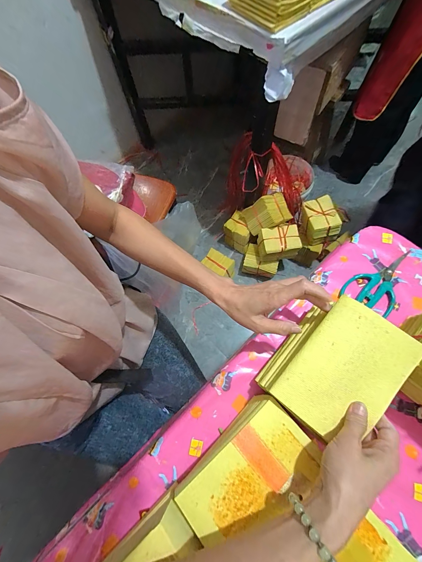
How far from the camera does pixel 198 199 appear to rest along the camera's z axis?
141.4cm

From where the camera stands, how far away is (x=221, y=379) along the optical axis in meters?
0.384

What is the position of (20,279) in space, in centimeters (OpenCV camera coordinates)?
(-14.5, -0.1, 18.6)

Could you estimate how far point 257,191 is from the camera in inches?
48.75

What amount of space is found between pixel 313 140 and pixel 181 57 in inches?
33.52

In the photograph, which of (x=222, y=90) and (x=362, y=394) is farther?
(x=222, y=90)

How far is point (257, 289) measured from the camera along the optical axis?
0.339 meters

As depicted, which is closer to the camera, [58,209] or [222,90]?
[58,209]

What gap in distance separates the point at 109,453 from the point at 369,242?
2.245 feet

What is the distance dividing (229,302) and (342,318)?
0.150 m

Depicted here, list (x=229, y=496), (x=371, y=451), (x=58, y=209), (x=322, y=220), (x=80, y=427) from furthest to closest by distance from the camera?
(x=322, y=220)
(x=80, y=427)
(x=229, y=496)
(x=371, y=451)
(x=58, y=209)

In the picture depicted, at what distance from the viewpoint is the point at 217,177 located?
1.403m

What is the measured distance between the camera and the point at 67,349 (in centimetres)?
23.9

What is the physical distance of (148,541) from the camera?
240 millimetres

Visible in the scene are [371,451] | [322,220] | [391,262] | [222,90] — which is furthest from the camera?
[222,90]

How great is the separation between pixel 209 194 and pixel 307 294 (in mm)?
1226

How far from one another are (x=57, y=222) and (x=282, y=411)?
33.0 centimetres

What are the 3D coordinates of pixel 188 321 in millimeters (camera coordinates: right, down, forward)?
(-110, 201, 1186)

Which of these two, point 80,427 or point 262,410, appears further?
point 80,427

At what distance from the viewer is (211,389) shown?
37.8cm

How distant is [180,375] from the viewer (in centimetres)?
58.1

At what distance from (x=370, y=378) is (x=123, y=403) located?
1.641 ft

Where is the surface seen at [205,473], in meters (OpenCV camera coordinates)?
(-0.005, 0.228, 0.279)
